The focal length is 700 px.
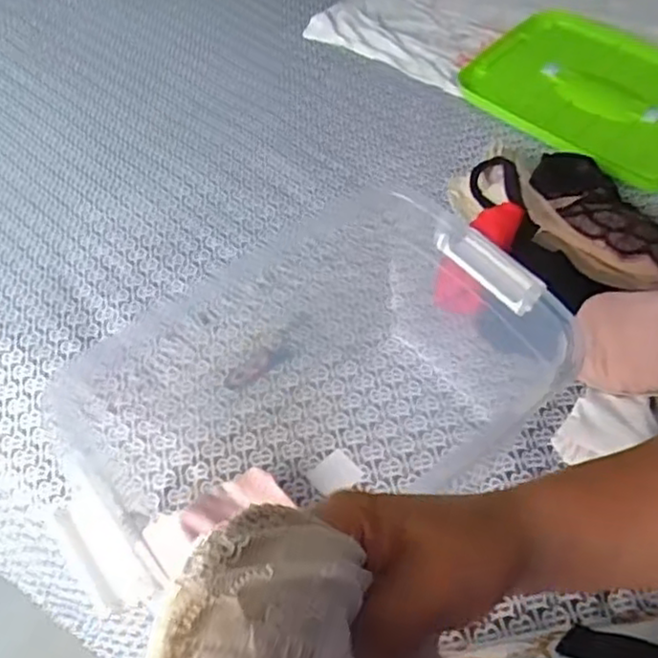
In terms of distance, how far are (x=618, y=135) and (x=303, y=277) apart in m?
0.468

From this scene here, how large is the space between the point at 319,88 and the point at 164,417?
53.9 centimetres

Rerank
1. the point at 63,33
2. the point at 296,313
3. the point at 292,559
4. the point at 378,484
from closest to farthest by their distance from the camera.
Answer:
1. the point at 292,559
2. the point at 378,484
3. the point at 296,313
4. the point at 63,33

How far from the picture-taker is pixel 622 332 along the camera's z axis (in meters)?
0.626

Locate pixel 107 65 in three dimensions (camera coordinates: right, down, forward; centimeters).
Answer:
(-33.0, -39.5, 104.8)

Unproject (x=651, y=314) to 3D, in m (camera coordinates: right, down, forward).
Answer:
(0.293, -0.014, 0.621)

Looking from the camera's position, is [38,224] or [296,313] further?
[38,224]

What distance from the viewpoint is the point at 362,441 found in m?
0.643

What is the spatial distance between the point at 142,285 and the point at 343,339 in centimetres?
23.1

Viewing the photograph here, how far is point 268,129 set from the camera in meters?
0.922

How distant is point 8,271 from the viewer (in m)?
0.793

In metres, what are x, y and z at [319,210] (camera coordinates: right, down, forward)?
(-0.010, -0.140, 0.822)

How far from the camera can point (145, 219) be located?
2.712 ft

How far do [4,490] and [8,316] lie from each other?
0.184 m

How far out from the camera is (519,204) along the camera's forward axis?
688 millimetres

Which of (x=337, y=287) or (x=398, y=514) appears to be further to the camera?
(x=337, y=287)

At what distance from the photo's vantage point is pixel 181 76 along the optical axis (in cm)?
102.3

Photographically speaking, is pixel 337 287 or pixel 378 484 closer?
pixel 378 484

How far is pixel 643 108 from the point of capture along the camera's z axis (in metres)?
0.912

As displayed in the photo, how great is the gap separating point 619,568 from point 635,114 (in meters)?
0.770

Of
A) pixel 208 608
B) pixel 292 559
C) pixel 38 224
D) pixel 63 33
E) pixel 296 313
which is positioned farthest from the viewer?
pixel 63 33

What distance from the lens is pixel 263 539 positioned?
20.7cm

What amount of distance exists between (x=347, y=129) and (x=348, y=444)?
45.7 cm
